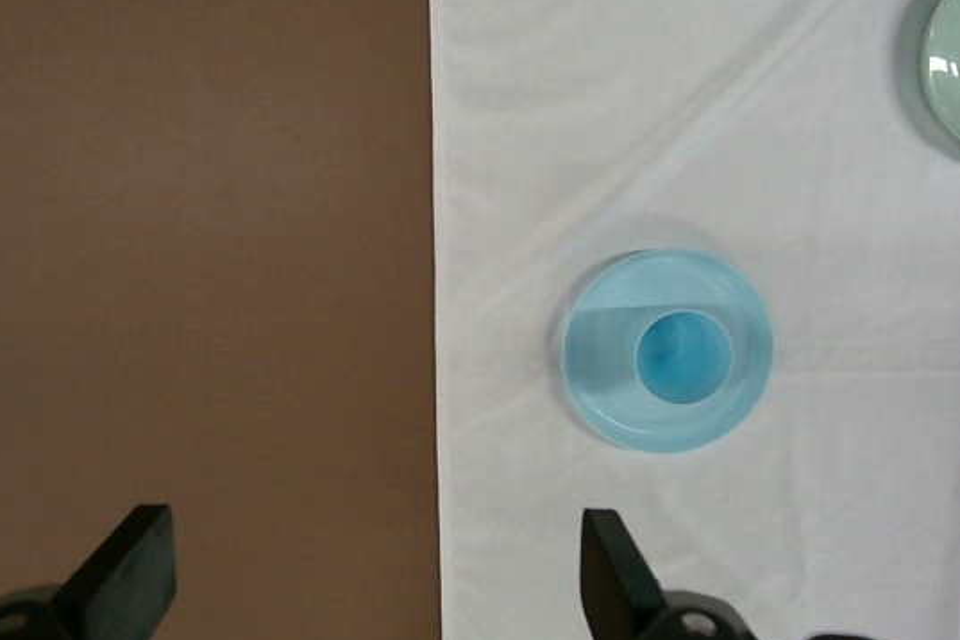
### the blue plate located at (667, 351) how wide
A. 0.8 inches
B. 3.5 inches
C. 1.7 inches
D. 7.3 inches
D

